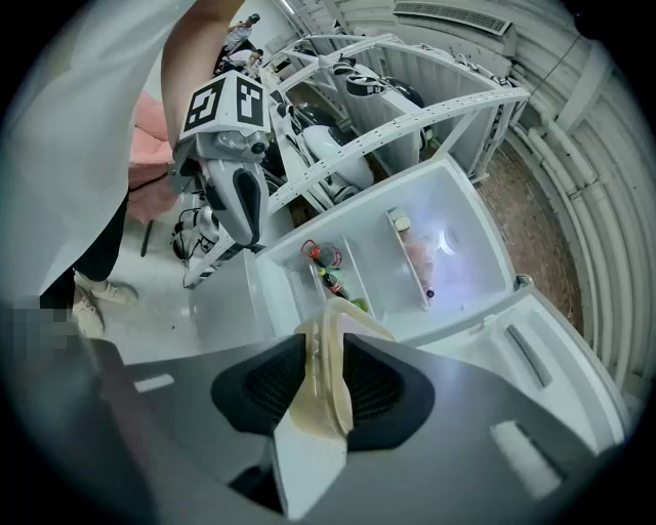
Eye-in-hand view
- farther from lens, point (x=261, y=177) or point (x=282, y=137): Point (x=282, y=137)
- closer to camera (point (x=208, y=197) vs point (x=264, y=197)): Point (x=208, y=197)
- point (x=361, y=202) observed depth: 47.9 centimetres
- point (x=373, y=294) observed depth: 82.6 centimetres
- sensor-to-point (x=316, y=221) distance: 53.9 centimetres
